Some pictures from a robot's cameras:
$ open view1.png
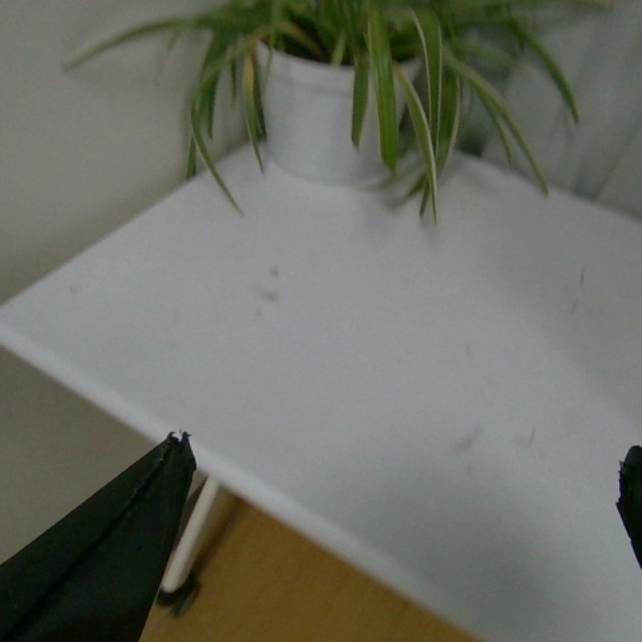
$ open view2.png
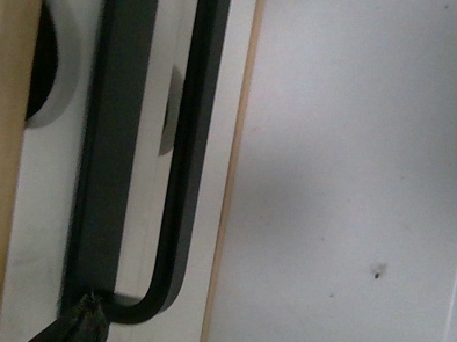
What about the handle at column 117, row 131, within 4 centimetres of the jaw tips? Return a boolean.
false
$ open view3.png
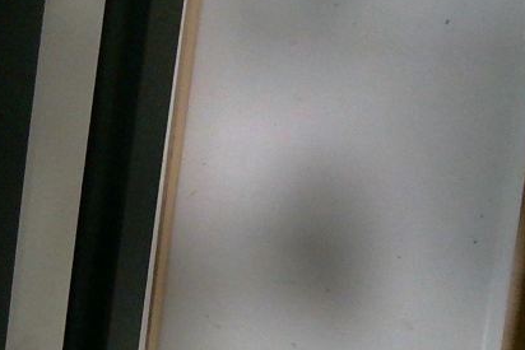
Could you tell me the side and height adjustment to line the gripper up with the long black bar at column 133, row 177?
left 3 centimetres / up 4 centimetres
